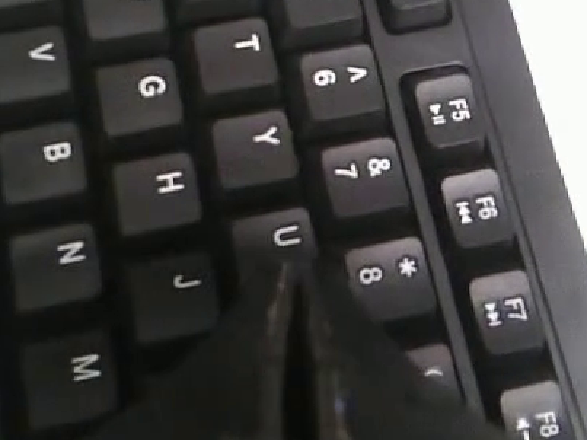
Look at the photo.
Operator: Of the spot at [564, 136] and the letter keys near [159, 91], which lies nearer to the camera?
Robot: The letter keys near [159, 91] is closest.
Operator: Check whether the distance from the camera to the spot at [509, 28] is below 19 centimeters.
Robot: yes
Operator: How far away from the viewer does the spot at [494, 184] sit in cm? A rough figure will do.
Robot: It's roughly 13 centimeters from the lens.
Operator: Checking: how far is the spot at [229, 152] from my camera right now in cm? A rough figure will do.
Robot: Around 13 centimeters.
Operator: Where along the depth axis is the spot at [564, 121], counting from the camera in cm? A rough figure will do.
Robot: 16 centimeters from the camera.
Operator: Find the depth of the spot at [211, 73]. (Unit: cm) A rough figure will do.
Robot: Around 13 centimeters.
